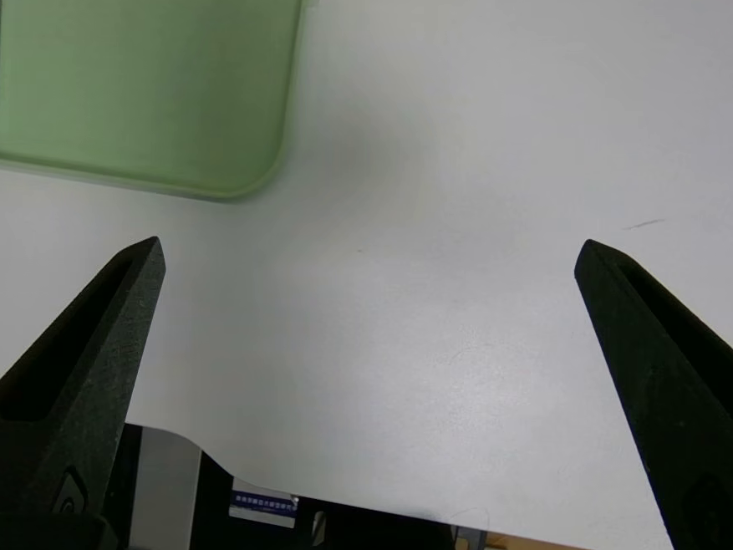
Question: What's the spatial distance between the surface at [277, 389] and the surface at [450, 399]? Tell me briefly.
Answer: Straight-line distance, the surface at [277, 389] to the surface at [450, 399]: 4.0 in.

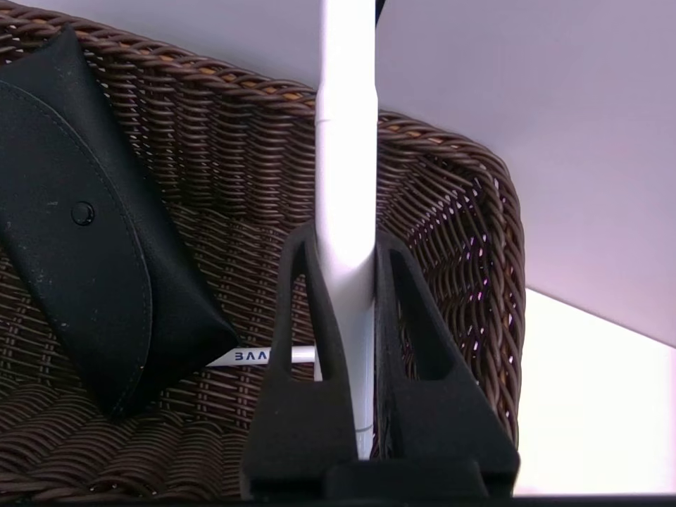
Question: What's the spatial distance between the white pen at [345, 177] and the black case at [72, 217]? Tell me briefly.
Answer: Straight-line distance, the white pen at [345, 177] to the black case at [72, 217]: 5.5 in.

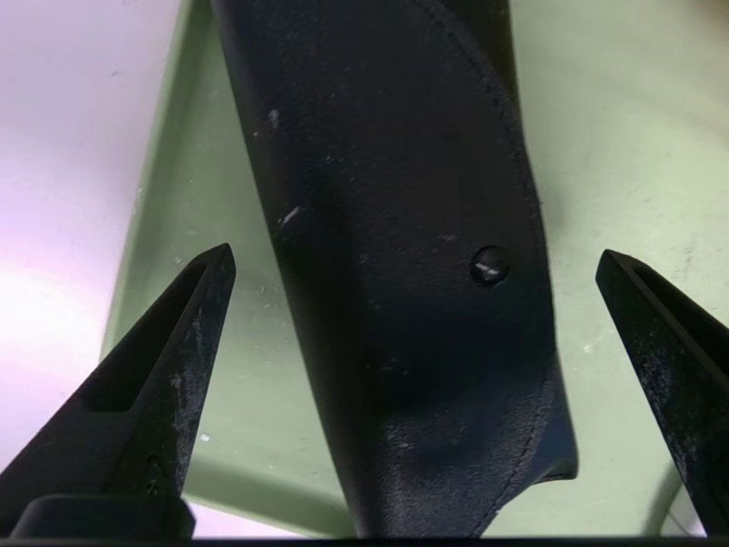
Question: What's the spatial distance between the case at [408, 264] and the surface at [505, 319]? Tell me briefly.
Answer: Straight-line distance, the case at [408, 264] to the surface at [505, 319]: 1.1 in.

